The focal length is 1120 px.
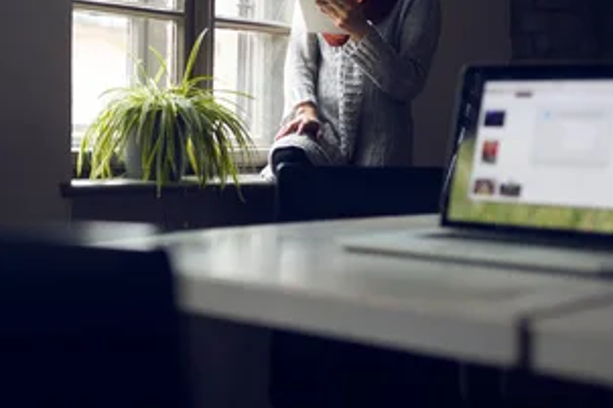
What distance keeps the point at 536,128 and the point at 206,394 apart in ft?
5.90

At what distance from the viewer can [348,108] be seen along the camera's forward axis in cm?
305

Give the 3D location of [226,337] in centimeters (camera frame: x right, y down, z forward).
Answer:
(-23, 38, 319)

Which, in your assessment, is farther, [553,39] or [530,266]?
[553,39]

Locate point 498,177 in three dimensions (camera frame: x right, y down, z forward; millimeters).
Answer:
(263, -37, 1561)

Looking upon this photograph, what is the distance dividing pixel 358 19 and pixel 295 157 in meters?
0.40

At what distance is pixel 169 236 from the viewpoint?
1656 mm

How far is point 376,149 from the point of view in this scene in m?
3.05

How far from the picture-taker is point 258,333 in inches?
129

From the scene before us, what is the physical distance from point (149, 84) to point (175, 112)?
25 cm

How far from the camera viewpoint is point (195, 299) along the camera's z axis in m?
1.23

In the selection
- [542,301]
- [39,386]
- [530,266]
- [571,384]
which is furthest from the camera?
[571,384]

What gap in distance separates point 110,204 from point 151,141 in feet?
0.61

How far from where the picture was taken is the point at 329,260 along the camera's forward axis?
1.40 m

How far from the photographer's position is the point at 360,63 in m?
2.93

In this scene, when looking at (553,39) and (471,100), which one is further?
(553,39)

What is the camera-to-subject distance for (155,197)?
2.86m

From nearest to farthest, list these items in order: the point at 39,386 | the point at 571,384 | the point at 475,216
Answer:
the point at 39,386, the point at 475,216, the point at 571,384

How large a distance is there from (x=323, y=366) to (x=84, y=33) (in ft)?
4.48

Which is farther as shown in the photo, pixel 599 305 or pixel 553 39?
pixel 553 39

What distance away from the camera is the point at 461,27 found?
409 centimetres

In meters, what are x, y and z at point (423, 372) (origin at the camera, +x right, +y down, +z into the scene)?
(0.24, 0.34, 2.33)

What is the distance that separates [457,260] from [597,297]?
0.86 feet
